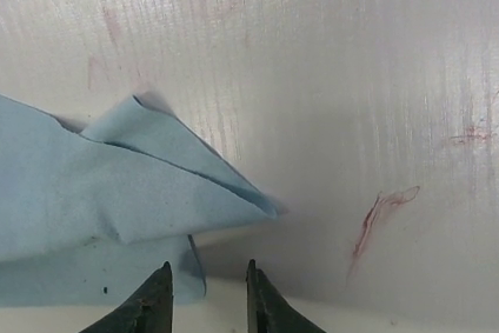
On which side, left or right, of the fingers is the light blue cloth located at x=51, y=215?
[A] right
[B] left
[B] left
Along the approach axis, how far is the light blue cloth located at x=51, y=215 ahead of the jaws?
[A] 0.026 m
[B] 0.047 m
[A] 0.026 m
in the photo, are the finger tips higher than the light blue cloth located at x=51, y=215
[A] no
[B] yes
[A] no
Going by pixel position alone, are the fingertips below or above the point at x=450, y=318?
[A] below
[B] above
[B] above
